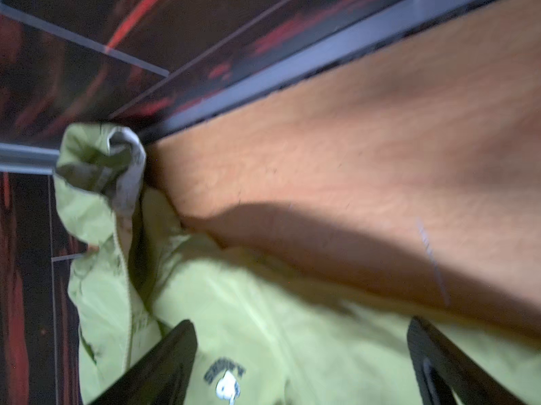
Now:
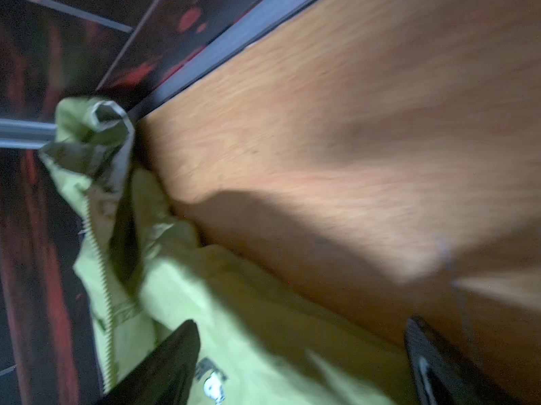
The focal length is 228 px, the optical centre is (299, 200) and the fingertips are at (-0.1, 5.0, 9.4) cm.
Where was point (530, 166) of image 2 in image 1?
[463, 173]
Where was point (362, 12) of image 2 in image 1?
[362, 80]
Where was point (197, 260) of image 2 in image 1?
[231, 256]
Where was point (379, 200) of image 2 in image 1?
[377, 200]
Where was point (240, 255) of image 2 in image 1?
[263, 252]
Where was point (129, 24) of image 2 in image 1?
[169, 71]
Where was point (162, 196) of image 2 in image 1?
[173, 213]
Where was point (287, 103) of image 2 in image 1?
[305, 135]
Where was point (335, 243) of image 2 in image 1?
[345, 234]
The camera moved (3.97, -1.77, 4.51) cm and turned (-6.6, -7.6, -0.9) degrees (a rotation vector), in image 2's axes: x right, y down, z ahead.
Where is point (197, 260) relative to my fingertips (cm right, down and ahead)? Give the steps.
Same point in image 1: (231, 256)
Lens distortion: small
With the camera's turn undone = (231, 256) rotated by (6.6, 7.6, 0.9) degrees = (263, 227)
Parallax in x = 263 − 197 = 66 px
Pixels from centre = 263 − 299 = -36 px
Depth = (focal length × move right − pixels from centre × move ahead) ÷ parallax = (228 × 3.97 − (-36) × 4.51) ÷ 66 = (905.16 − (-162.36)) ÷ 66 = 1067.52 ÷ 66 = 16.2 cm
Right of the camera ≈ -7.3 cm
Down from the camera ≈ 4.0 cm
From the fingertips = (right, down, depth) − fingertips = (-7.3, 4.0, 16.2) − (-0.1, 5.0, 9.4) = (-7.2, -1.0, 6.8) cm
Would closing now pinch that exact spot? no
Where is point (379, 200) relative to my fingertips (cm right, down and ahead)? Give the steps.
Same point in image 1: (377, 200)
Lens distortion: small
With the camera's turn undone = (377, 200) rotated by (6.6, 7.6, 0.9) degrees = (413, 174)
Parallax in x = 413 − 379 = 34 px
Pixels from centre = 413 − 299 = 114 px
Depth = (focal length × move right − pixels from centre × move ahead) ÷ parallax = (228 × 3.97 − 114 × 4.51) ÷ 34 = (905.16 − 514.14) ÷ 34 = 391.02 ÷ 34 = 11.5 cm
Right of the camera = (x − centre x) × depth ÷ focal length = (379 − 299) × 11.5 ÷ 228 = 4.0 cm
Down from the camera = (y − centre y) × depth ÷ focal length = (200 − 200) × 11.5 ÷ 228 = 0.0 cm
From the fingertips = (right, down, depth) − fingertips = (4.0, 0.0, 11.5) − (-0.1, 5.0, 9.4) = (4.1, -5.0, 2.1) cm
Would closing now pinch that exact spot? no
